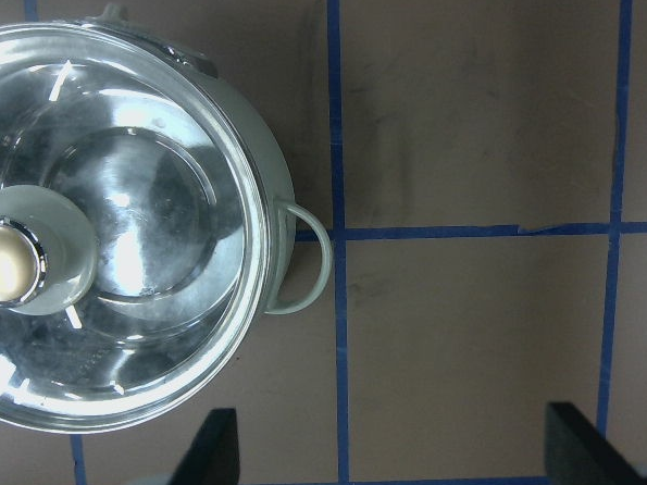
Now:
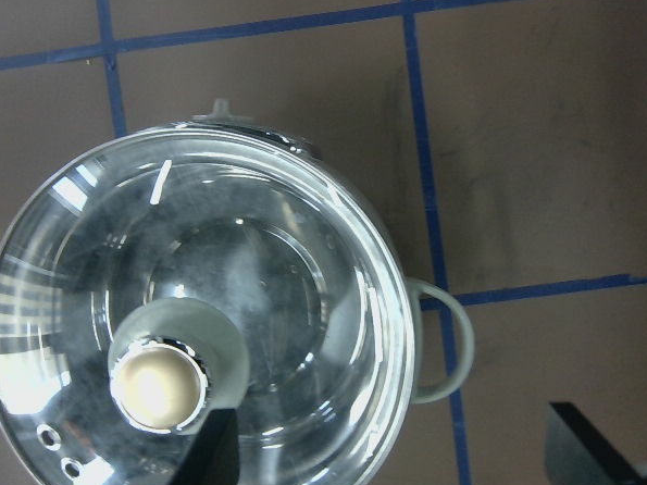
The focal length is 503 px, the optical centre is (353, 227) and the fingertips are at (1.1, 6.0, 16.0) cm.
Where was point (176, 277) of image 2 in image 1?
[71, 180]
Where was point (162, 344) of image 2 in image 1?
[8, 225]
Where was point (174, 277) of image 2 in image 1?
[69, 180]
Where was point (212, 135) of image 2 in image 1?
[96, 36]
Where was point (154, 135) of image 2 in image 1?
[39, 27]
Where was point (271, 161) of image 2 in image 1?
[157, 72]
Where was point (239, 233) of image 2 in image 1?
[138, 144]
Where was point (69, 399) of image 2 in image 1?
out of view
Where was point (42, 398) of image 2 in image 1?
out of view
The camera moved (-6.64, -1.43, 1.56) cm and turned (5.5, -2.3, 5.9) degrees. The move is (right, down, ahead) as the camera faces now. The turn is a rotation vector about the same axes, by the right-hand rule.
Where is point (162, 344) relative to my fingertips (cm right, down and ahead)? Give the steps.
Match in image 1: (8, 225)
Lens distortion: small
Corrected for the turn = (8, 225) rotated by (-5.5, 2.3, -5.9) degrees = (38, 307)
Disparity in x = 38 - 162 = -124 px
Pixels from centre = 38 - 353 = -315 px
Depth = (focal length × move right - pixels from centre × move ahead) / disparity = (503 × (-6.64) - (-315) × 1.56) / (-124) = (-3339.92 - (-491.4)) / (-124) = -2848.52 / (-124) = 23.0 cm
Right of the camera = (x - centre x) × depth / focal length = (162 - 353) × 23.0 / 503 = -8.7 cm
Down from the camera = (y - centre y) × depth / focal length = (344 - 227) × 23.0 / 503 = 5.3 cm
Offset = (right, down, depth) - fingertips = (-8.7, 5.3, 23.0) - (1.1, 6.0, 16.0) = (-9.8, -0.7, 7.0) cm
Is that point where the fingertips would close? no
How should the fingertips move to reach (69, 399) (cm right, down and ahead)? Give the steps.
Match in image 1: out of view, so can't triangulate
Depth by eye ≈ 29.9 cm
Right of the camera = (x - centre x) × depth / focal length = (69 - 353) × 29.9 / 503 = -16.9 cm
Down from the camera = (y - centre y) × depth / focal length = (399 - 227) × 29.9 / 503 = 10.2 cm
Offset = (right, down, depth) - fingertips = (-16.9, 10.2, 29.9) - (1.1, 6.0, 16.0) = (-18.0, 4.2, 13.9) cm
Is that point where the fingertips would close? no
